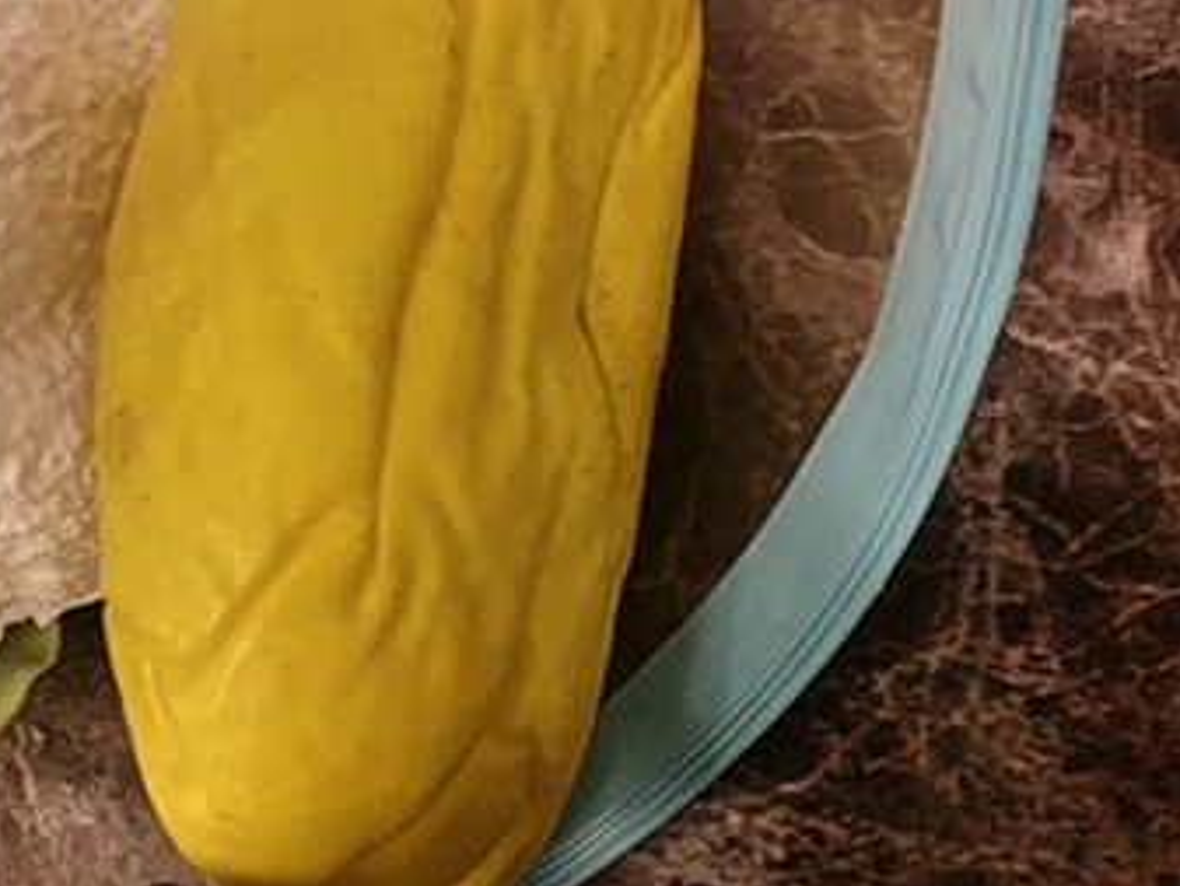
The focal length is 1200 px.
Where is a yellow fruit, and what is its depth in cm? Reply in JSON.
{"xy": [393, 246], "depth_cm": 9.0}
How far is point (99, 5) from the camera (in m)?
0.11
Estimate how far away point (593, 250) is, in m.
0.10
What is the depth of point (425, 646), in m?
0.09
